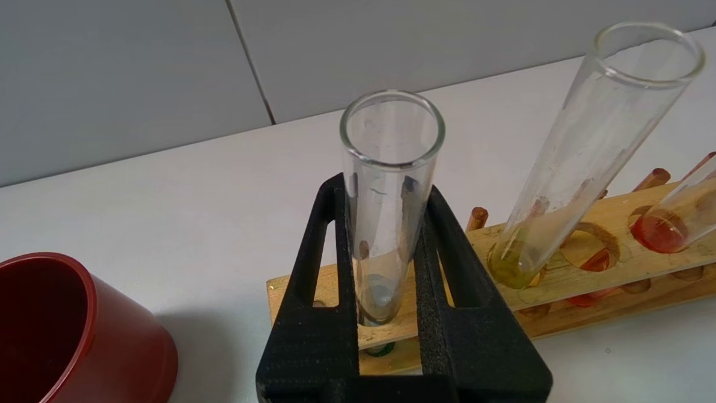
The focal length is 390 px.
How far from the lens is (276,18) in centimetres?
27.1

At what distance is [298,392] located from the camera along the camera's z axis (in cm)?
6.8

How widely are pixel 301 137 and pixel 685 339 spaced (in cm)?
27.3

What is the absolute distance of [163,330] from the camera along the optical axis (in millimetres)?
230

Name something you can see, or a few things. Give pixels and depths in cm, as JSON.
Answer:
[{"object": "dark red cup", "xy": [53, 336], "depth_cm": 21.3}]

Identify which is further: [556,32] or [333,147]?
[556,32]

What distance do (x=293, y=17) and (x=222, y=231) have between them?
0.161m

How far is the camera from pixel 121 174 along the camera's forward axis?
0.311m

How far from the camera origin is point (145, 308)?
9.06 inches

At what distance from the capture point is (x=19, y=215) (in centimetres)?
29.9

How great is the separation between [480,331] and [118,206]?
30.4cm

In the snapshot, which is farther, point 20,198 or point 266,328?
point 20,198

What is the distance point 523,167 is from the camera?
0.912 feet

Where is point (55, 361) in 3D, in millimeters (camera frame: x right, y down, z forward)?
(-176, 93, 218)

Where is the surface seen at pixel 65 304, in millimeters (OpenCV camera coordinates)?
(-162, 57, 207)

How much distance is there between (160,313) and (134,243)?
0.203 feet

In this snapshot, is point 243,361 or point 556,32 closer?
point 243,361

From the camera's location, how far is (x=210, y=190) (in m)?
0.294
